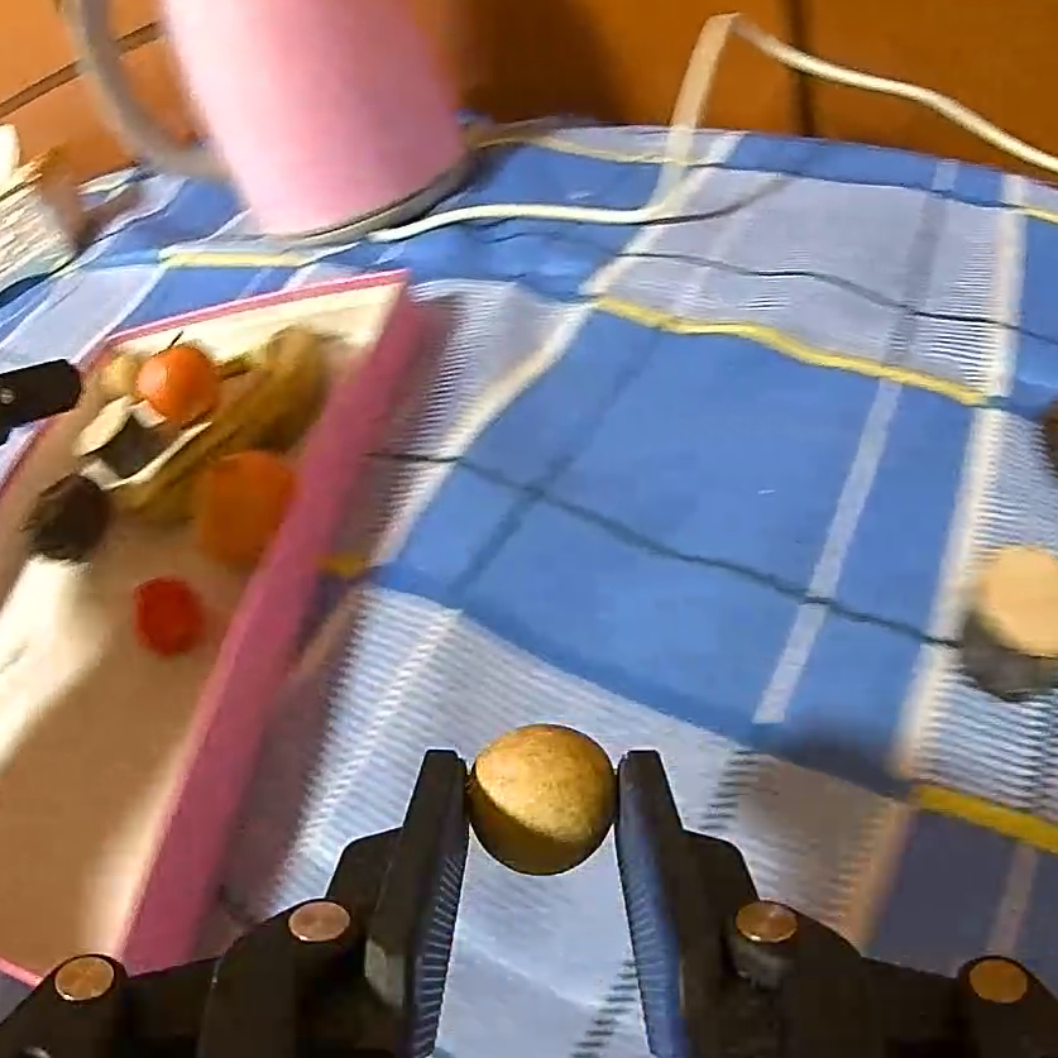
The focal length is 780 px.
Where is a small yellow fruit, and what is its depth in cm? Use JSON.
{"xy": [545, 791], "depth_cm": 11.2}
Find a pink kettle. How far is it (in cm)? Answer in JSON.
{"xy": [320, 96], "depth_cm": 34.6}
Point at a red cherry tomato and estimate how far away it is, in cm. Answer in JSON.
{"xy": [166, 603], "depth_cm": 23.0}
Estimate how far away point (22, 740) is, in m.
0.23
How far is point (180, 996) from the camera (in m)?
0.07
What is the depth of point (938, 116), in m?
0.36
